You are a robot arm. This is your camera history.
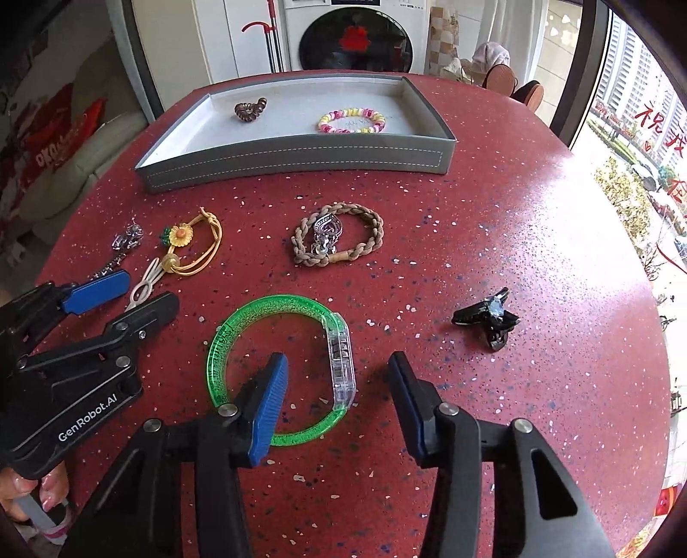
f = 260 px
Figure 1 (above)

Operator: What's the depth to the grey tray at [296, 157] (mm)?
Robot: The grey tray at [296, 157] sits about 190 mm away.
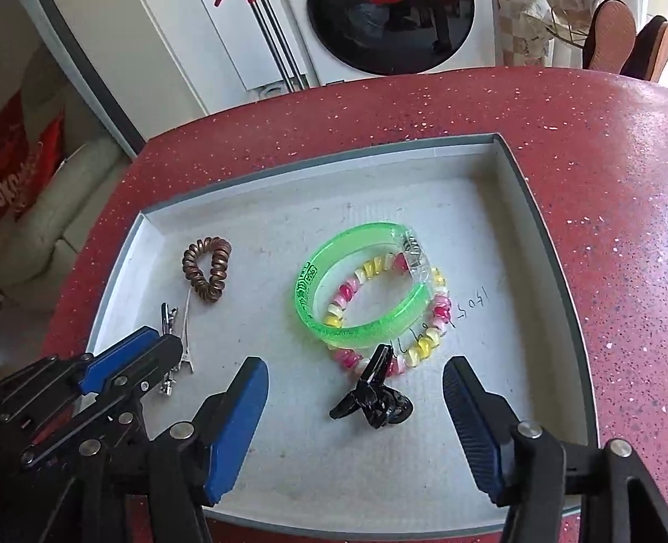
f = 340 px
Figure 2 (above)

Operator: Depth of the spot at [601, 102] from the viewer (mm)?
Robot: It's roughly 226 mm from the lens.
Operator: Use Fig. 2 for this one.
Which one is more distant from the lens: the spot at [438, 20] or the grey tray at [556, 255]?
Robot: My answer is the spot at [438, 20].
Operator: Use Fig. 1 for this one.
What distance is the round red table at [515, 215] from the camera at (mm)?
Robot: Looks like 180 mm.
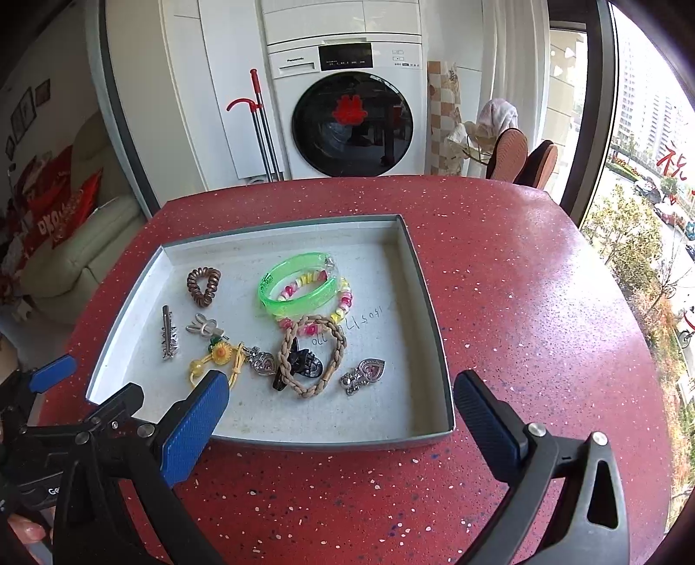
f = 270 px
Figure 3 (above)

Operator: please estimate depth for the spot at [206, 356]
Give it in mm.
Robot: Somewhere near 199 mm.
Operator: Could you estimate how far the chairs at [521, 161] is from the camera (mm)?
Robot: Estimated at 562 mm.
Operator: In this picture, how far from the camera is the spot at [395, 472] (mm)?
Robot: Depth: 141 mm.
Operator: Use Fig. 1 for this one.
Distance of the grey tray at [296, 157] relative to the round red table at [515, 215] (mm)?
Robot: Looks like 189 mm.
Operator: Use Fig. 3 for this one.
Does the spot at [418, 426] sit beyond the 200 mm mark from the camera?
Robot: no
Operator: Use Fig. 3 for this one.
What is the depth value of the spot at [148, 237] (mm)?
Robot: Its depth is about 379 mm.
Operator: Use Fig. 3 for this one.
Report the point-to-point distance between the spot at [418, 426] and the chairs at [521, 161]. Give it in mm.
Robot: Just about 782 mm.
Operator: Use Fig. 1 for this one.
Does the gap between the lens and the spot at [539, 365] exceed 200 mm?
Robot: no
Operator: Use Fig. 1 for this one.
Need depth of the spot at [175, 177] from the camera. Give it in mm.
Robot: The depth is 194 mm.
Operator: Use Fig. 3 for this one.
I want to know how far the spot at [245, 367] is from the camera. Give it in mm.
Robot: I'd estimate 196 mm.
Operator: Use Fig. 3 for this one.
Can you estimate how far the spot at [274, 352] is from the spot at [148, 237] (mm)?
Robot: I get 370 mm.
